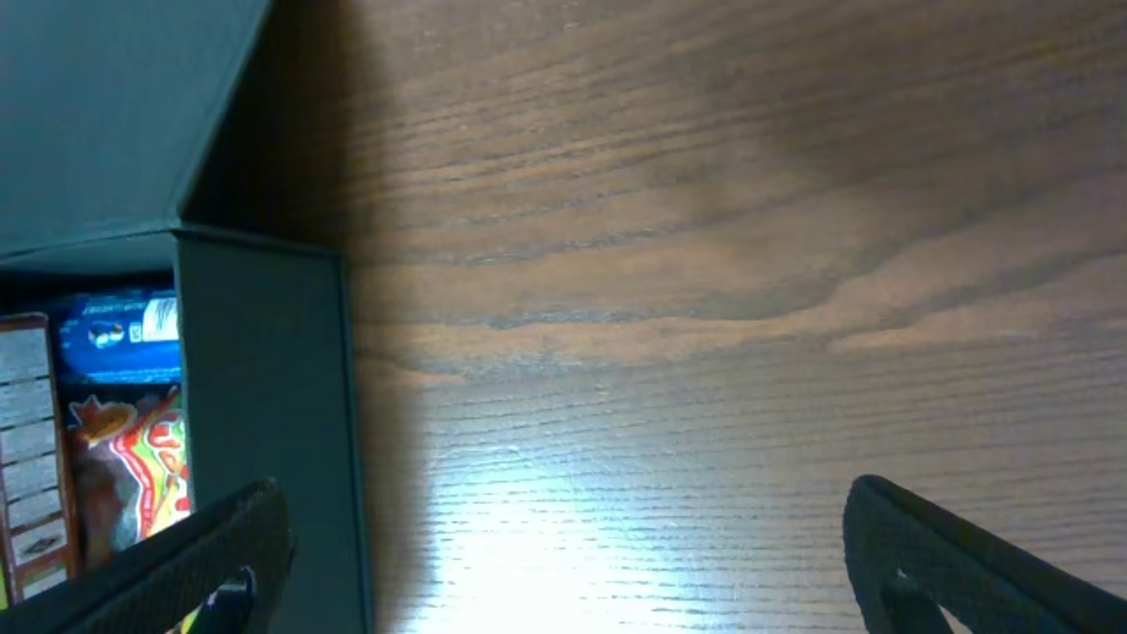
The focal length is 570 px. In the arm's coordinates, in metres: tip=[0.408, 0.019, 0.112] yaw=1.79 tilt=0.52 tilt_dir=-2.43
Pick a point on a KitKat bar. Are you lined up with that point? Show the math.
KitKat bar: pixel (37, 508)
Where the gripper would land: (646, 416)
Offset right in the image ≈ -0.233 m
Offset up in the image ≈ -0.038 m
Image right, in the arm's axes = (cos(yaw), sin(yaw)) = (cos(1.79), sin(1.79)) = (-0.217, 0.976)
Image up, in the arm's axes = (-sin(yaw), cos(yaw)) = (-0.976, -0.217)
Move = offset right × image right + offset up × image up = -0.233 × (-0.217, 0.976) + (-0.038) × (-0.976, -0.217) = (0.088, -0.219) m
Goal = tip + move = (0.408, 0.019) + (0.088, -0.219) = (0.496, -0.200) m
Distance to move = √(0.088² + (-0.219)²) = 0.236 m
Lined up (within 0.02 m)? 0.236 ≥ 0.02, so no
